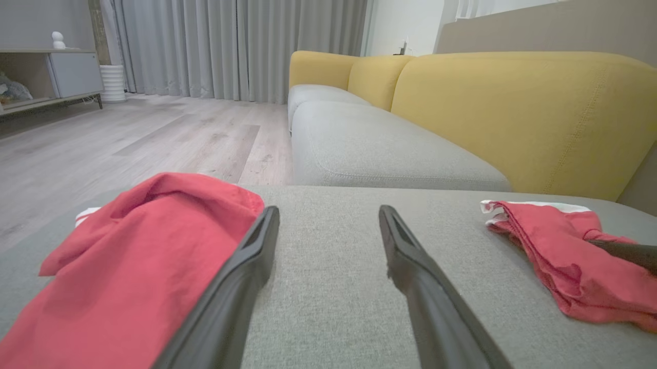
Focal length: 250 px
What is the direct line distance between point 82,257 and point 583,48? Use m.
1.344 meters
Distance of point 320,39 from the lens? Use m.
3.247 meters
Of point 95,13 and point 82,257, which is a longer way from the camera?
Point 95,13
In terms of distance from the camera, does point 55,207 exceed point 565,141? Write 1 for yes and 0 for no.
1
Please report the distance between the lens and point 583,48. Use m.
0.807 meters
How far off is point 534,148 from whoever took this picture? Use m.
0.665 meters
